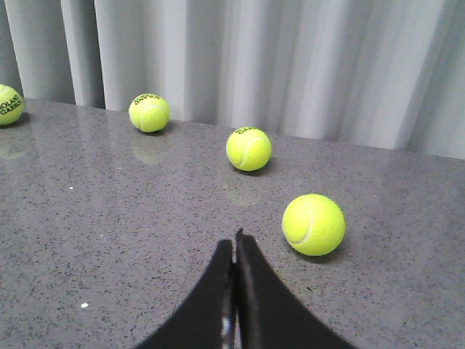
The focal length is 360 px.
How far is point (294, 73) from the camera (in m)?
0.641
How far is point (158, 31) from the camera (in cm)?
64.0
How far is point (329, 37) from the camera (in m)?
0.584
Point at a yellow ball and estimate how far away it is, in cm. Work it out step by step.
Pixel: (314, 223)
Opposite edges: (291, 202), (336, 247)
Apparent size = sqrt((336 - 291)**2 + (247 - 202)**2) = 64 px
Real size ~ 6.6 cm
Depth = focal length * real size / apparent size = 360 * 6.6 / 64 = 37.1 cm
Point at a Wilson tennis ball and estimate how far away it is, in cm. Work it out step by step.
Pixel: (149, 110)
Opposite edges: (128, 112), (169, 112)
Apparent size = 169 - 128 = 41 px
Real size ~ 6.8 cm
Depth = focal length * real size / apparent size = 360 * 6.8 / 41 = 59.7 cm
